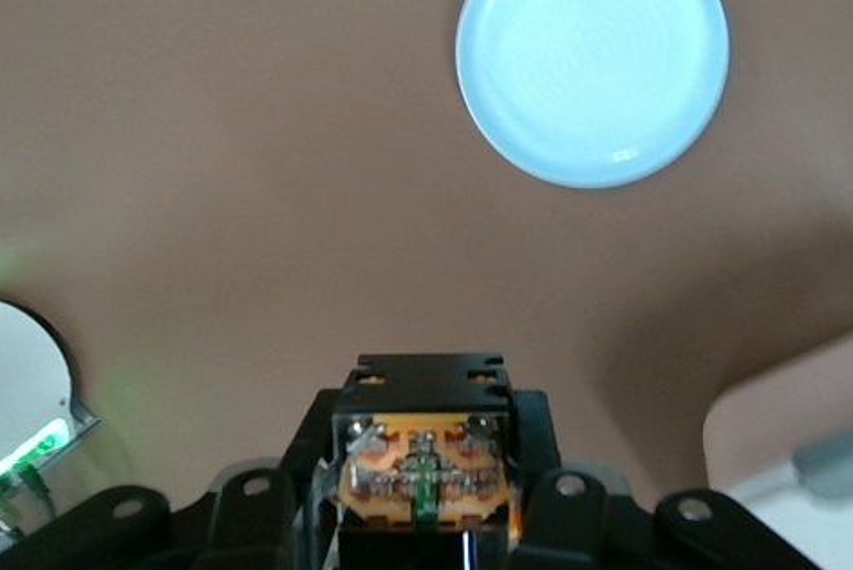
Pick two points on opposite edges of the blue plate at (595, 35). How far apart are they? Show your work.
Real size: about 18.5 cm
Edges: (458, 50), (727, 50)
Size in pixels = 727 - 458 = 269 px
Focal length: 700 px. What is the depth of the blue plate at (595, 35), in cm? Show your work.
Depth = focal length * real size / size in pixels = 700 * 18.5 / 269 = 48.1 cm
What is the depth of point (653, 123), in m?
0.502
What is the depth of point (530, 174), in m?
0.535
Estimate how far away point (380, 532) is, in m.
0.133
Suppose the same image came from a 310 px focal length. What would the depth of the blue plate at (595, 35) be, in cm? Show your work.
Depth = focal length * real size / size in pixels = 310 * 18.5 / 269 = 21.3 cm
